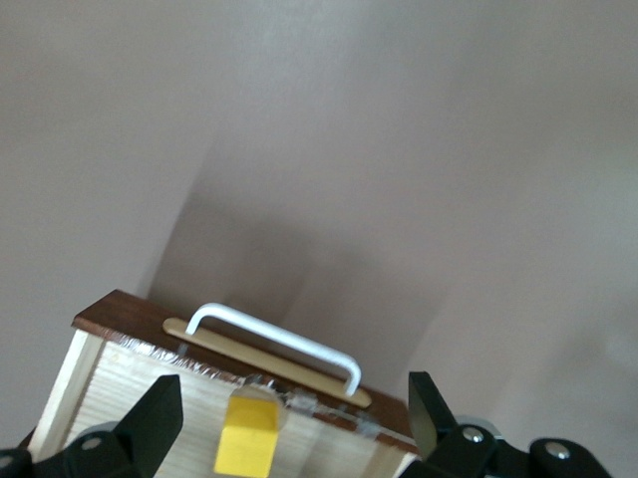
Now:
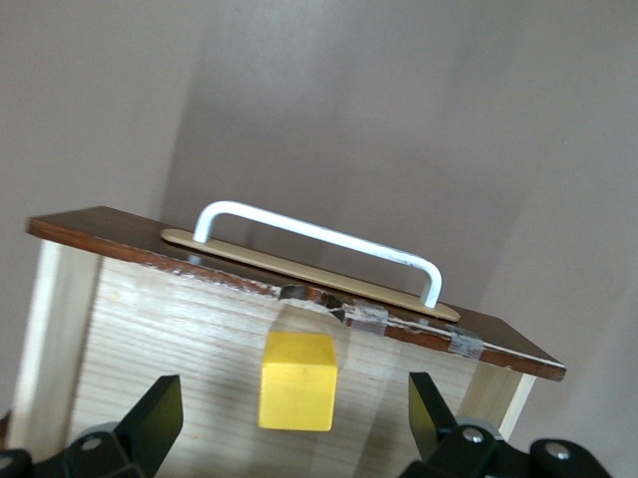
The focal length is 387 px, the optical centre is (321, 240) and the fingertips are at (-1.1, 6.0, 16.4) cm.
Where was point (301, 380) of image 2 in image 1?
[250, 440]
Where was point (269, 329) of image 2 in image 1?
[231, 393]
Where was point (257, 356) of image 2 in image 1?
[219, 413]
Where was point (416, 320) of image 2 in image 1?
[336, 406]
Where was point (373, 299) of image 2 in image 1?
[309, 387]
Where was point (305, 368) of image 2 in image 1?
[254, 432]
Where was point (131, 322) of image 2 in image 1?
[124, 378]
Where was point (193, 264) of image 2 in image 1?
[182, 354]
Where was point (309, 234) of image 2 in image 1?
[269, 335]
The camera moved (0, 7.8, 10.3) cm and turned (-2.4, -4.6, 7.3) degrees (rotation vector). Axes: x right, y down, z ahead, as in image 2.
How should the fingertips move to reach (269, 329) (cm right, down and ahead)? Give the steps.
In image 1: (231, 393)
Lens distortion: small
Without the rotation = (231, 393) rotated by (2.4, 4.6, -7.3) degrees = (283, 381)
Disparity in y = 381 − 329 = 52 px
Pixels from centre = 381 − 240 = 141 px
Depth = (focal length × move down − pixels from centre × move ahead) ÷ disparity = (387 × 7.8 − 141 × 10.3) ÷ 52 = (3018.6 − 1452.3) ÷ 52 = 1566.3 ÷ 52 = 30.1 cm
Right of the camera = (x − centre x) × depth ÷ focal length = (269 − 321) × 30.1 ÷ 387 = -4.0 cm
Down from the camera = (y − centre y) × depth ÷ focal length = (329 − 240) × 30.1 ÷ 387 = 6.9 cm
From the fingertips = (right, down, depth) − fingertips = (-4.0, 6.9, 30.1) − (-1.1, 6.0, 16.4) = (-2.9, 0.9, 13.7) cm
Between the fingers? no
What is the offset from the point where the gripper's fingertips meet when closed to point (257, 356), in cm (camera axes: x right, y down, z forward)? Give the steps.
In image 1: (219, 413)
Lens distortion: small
Without the rotation = (219, 413) rotated by (2.4, 4.6, -7.3) degrees = (274, 401)
Disparity in y = 401 − 356 = 45 px
Pixels from centre = 401 − 240 = 161 px
Depth = (focal length × move down − pixels from centre × move ahead) ÷ disparity = (387 × 7.8 − 161 × 10.3) ÷ 45 = (3018.6 − 1658.3) ÷ 45 = 1360.3 ÷ 45 = 30.2 cm
Right of the camera = (x − centre x) × depth ÷ focal length = (257 − 321) × 30.2 ÷ 387 = -5.0 cm
Down from the camera = (y − centre y) × depth ÷ focal length = (356 − 240) × 30.2 ÷ 387 = 9.1 cm
From the fingertips = (right, down, depth) − fingertips = (-5.0, 9.1, 30.2) − (-1.1, 6.0, 16.4) = (-3.9, 3.1, 13.8) cm
Between the fingers? no
